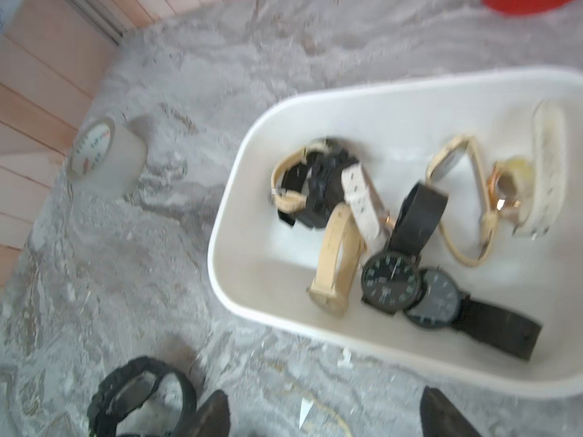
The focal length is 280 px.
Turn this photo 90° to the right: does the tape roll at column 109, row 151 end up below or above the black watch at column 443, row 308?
Above
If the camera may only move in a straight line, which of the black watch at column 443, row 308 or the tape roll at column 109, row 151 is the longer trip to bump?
The tape roll
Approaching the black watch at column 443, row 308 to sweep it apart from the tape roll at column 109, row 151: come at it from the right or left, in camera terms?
Left
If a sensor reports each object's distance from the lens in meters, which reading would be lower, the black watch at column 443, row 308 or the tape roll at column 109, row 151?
The black watch
